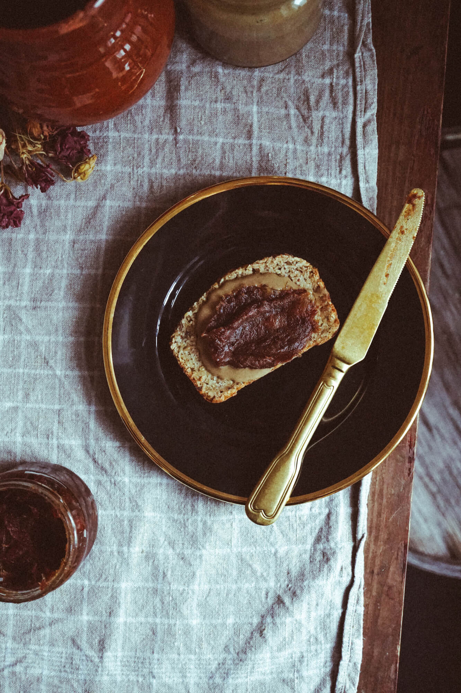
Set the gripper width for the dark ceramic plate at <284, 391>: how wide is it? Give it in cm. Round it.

about 19 cm

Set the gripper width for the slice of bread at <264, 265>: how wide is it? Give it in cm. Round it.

about 6 cm

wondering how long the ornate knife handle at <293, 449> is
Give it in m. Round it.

about 0.11 m

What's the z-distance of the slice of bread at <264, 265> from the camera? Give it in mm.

about 410 mm

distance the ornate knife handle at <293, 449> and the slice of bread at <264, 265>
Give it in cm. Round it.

about 11 cm

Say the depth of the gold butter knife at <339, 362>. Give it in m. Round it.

about 0.40 m

